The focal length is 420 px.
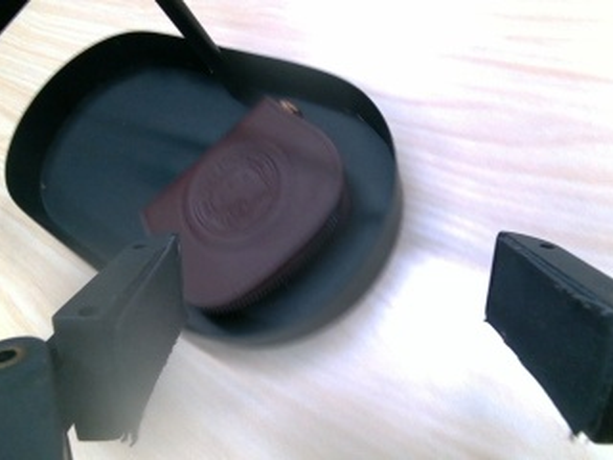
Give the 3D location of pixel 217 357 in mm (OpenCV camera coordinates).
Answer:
(-45, 64, 209)

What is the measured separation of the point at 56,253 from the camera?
279mm

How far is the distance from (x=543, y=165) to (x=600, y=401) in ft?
0.504

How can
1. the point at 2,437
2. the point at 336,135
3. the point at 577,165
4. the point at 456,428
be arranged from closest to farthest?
the point at 2,437 → the point at 456,428 → the point at 577,165 → the point at 336,135

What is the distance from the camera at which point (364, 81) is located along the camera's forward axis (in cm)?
25.2

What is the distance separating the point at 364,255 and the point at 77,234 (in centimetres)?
19.9

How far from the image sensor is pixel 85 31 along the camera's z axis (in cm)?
39.4

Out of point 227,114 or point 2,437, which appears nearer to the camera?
point 2,437

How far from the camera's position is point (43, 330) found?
0.834ft

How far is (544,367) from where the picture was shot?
8.1cm

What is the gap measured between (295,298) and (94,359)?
0.143 m

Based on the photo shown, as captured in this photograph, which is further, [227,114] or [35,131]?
[35,131]

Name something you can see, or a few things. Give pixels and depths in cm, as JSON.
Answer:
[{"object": "pouch", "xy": [257, 206], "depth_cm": 20.7}, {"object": "tray", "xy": [56, 115], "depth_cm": 33.0}]

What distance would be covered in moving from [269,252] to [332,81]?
100 millimetres

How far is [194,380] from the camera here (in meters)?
0.208

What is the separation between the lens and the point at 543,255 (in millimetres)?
85

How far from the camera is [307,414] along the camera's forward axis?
0.603 ft

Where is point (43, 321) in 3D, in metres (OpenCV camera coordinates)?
(-0.166, 0.057, 0.258)
